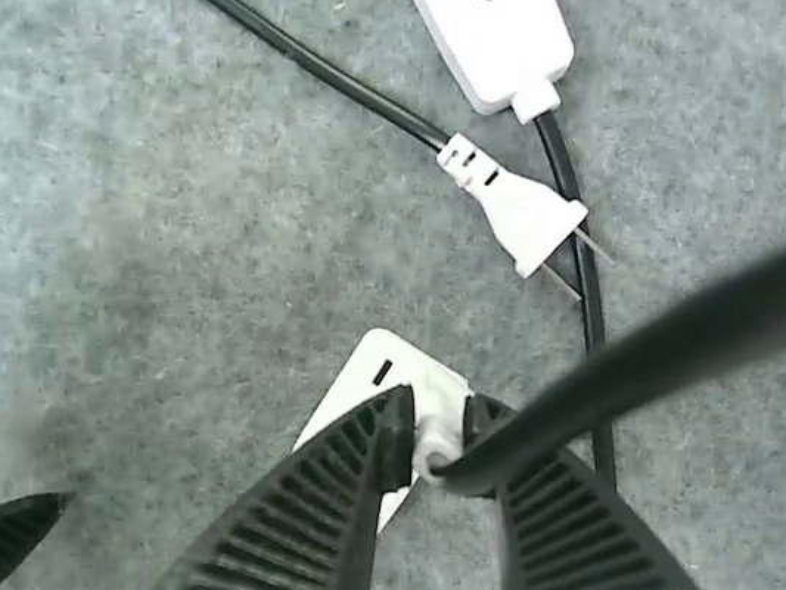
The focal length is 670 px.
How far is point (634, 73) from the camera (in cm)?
19.4
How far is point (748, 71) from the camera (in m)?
0.195
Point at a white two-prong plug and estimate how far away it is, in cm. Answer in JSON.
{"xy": [518, 219], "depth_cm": 17.5}
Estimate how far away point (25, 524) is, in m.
0.165
